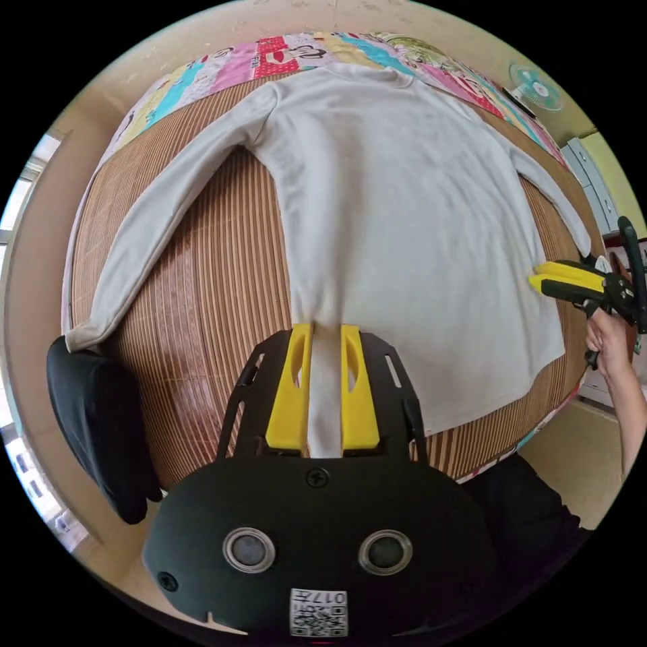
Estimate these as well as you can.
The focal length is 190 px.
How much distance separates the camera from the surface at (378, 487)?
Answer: 44 millimetres
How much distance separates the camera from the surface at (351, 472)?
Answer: 48 millimetres
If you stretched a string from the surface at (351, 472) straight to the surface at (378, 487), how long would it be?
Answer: 10 millimetres
